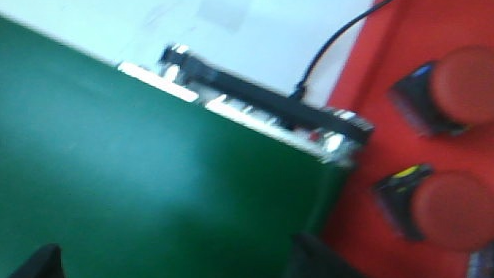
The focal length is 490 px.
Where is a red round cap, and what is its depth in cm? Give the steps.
Location: (451, 204)
Endpoints: (453, 172), (453, 249)
Size in the image = 249 − 172 = 77 px
Real size ≈ 3.5 cm
Distance = focal length × real size ÷ size in the image = 490 × 3.5 ÷ 77 = 22.3 cm
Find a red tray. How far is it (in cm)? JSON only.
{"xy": [447, 14], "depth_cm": 30.0}
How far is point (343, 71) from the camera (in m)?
0.279
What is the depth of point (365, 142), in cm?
23.5
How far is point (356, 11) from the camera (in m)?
0.306
